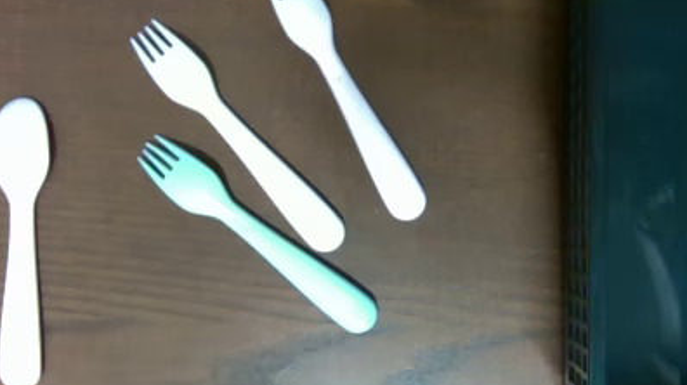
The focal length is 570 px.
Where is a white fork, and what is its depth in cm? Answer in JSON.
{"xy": [177, 68], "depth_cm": 30.4}
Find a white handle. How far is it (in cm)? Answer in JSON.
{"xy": [304, 207], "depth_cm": 31.2}
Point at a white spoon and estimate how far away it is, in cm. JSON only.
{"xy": [16, 150], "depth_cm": 30.5}
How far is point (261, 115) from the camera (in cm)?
31.2
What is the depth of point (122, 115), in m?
0.309
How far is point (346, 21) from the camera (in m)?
0.311
